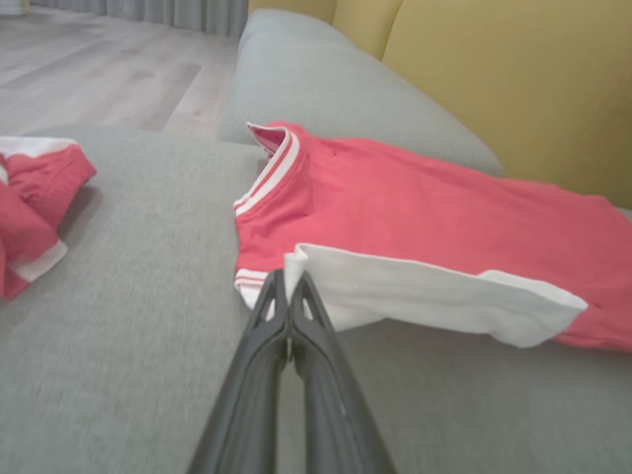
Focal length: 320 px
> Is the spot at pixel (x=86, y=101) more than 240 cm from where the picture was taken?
No
